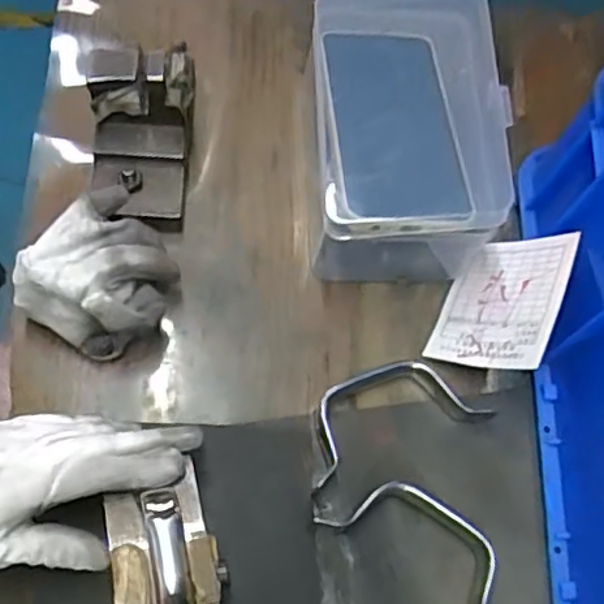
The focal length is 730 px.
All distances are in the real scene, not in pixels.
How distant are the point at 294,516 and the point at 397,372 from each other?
0.115m

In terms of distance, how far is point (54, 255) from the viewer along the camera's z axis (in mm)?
425

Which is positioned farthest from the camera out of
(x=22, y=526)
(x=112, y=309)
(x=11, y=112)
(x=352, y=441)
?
(x=11, y=112)

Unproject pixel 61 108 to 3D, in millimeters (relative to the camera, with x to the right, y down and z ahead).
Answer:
(-172, -137, 527)

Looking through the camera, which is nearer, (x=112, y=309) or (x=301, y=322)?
(x=112, y=309)

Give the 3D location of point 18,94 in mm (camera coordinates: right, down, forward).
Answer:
(-643, -468, 1672)

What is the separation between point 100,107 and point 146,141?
0.124 feet

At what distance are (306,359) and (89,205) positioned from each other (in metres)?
0.168

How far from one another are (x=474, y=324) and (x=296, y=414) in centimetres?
13.4

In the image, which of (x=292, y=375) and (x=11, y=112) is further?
(x=11, y=112)

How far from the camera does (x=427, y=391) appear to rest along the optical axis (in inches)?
19.22

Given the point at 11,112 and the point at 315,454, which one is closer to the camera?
the point at 315,454

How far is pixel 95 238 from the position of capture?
43.3cm

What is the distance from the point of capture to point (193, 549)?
320 millimetres

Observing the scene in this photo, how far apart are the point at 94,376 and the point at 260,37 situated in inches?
12.05

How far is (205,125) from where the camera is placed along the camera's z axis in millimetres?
555

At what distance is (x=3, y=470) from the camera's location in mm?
350

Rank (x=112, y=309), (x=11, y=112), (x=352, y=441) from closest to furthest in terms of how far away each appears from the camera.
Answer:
1. (x=112, y=309)
2. (x=352, y=441)
3. (x=11, y=112)

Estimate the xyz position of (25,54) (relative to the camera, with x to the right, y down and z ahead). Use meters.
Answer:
(-0.611, -0.543, 1.635)

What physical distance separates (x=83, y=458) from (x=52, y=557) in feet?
0.172

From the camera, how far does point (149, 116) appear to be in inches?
19.86

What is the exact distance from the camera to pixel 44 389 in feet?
1.490

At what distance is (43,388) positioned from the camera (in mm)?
455
